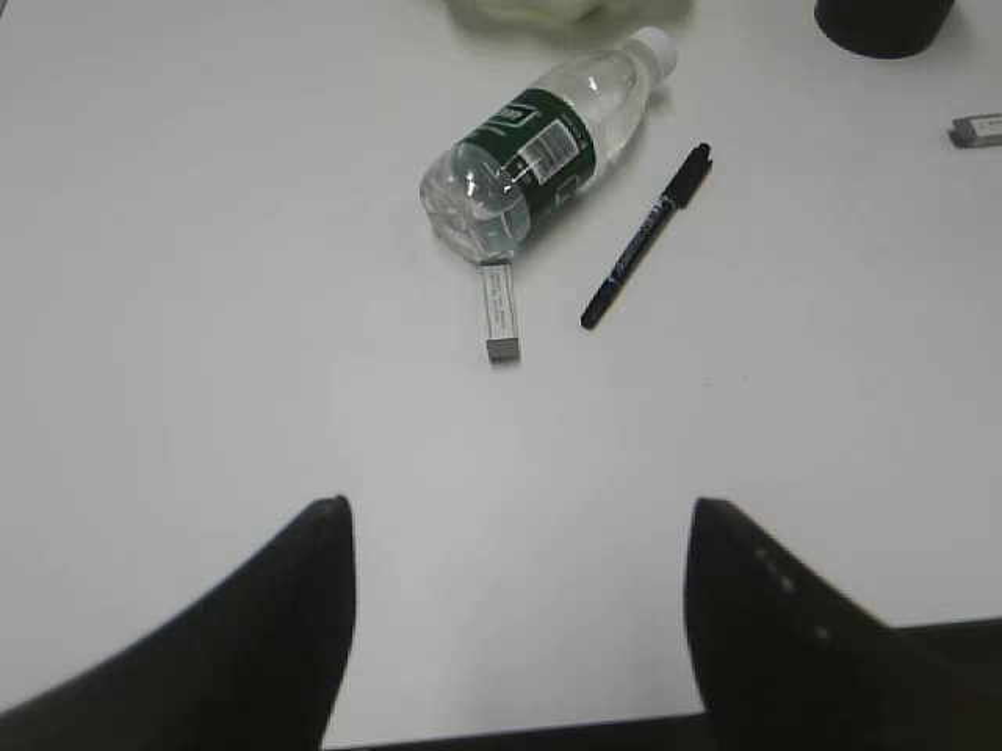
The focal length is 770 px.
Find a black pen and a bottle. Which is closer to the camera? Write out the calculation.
Black pen: pixel (680, 191), depth: about 41.4 cm
Bottle: pixel (551, 141), depth: about 36.8 cm
Depths: 36.8 < 41.4
Closer to the camera: bottle
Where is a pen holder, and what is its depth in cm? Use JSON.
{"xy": [868, 27], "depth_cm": 46.5}
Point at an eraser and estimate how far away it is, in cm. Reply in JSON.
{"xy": [498, 290], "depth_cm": 38.5}
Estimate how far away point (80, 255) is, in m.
0.409
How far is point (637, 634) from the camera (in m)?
0.304
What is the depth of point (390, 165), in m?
0.443
